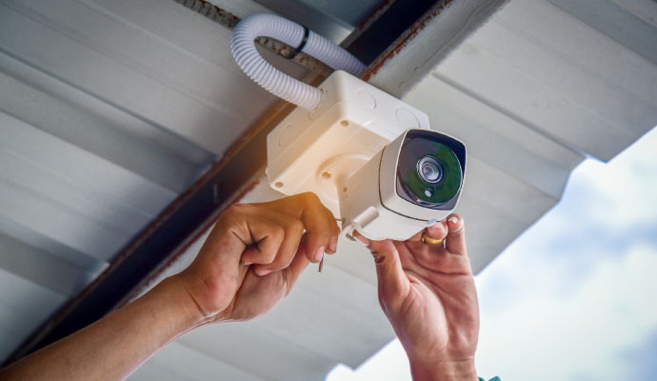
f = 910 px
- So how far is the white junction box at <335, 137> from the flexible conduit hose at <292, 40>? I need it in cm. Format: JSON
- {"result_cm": 11.2}
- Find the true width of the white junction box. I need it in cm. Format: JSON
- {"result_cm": 10.7}
